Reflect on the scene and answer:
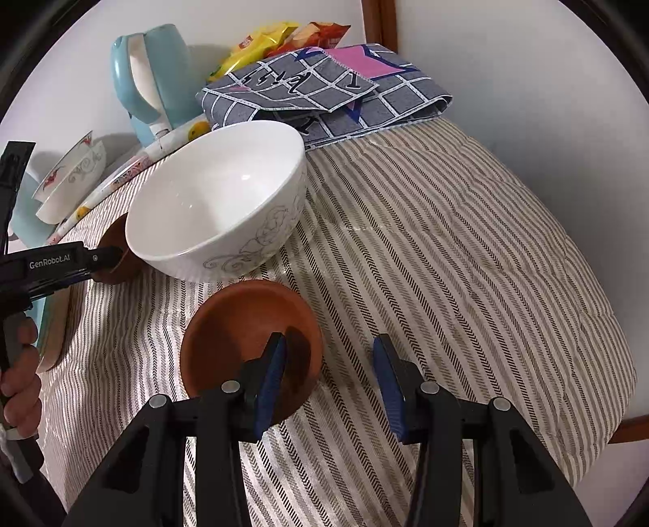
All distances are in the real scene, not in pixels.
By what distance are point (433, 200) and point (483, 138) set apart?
0.935 feet

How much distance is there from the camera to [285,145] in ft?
0.460

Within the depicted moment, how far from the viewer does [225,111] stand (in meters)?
0.182

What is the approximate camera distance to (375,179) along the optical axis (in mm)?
188

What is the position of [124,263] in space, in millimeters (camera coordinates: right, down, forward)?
(-158, -10, 145)

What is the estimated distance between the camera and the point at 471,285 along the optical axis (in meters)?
0.137

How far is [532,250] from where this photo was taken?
0.142m

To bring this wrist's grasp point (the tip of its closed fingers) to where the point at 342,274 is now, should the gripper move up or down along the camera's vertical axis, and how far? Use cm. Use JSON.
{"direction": "up", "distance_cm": 3.8}

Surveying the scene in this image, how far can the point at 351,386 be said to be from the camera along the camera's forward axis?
11.9 centimetres

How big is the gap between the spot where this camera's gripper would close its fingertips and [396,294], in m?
0.047

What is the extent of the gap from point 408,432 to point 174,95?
0.435 metres

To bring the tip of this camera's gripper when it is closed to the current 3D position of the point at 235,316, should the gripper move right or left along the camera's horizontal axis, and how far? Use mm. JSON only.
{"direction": "left", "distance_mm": 51}

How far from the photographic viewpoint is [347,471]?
97mm

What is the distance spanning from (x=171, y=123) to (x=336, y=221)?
31.8 cm

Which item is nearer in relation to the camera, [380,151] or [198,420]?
[198,420]

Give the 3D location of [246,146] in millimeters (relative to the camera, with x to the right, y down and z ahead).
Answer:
(-61, -96, 159)

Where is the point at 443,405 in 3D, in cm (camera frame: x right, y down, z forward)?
(3.6, 4.1, 6.6)

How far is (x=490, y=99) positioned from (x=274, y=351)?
43.3 centimetres

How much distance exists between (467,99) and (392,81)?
0.186 m

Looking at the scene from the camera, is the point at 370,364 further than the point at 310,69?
No

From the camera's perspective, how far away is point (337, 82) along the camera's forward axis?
225 millimetres

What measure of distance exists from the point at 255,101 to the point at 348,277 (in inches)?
6.80

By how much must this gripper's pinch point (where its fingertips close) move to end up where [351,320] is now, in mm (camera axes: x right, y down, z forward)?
(11, -13, 6)

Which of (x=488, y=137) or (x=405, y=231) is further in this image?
(x=488, y=137)

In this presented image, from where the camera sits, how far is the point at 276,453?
10.4 centimetres

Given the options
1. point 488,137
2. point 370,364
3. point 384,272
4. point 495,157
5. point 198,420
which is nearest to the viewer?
point 198,420

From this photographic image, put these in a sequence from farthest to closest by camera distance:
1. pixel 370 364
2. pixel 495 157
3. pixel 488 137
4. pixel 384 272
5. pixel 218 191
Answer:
pixel 488 137 > pixel 495 157 > pixel 218 191 > pixel 384 272 > pixel 370 364
